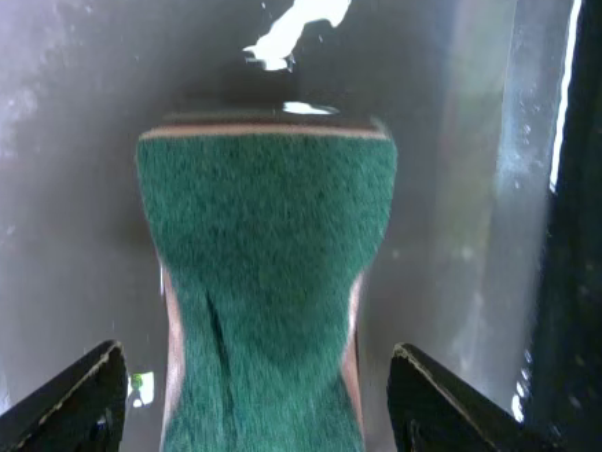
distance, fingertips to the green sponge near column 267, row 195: 3.7 cm
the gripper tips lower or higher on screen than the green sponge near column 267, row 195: lower
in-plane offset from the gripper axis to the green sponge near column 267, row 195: right: 0.2 cm; up: 3.4 cm
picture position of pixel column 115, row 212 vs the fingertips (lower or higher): higher
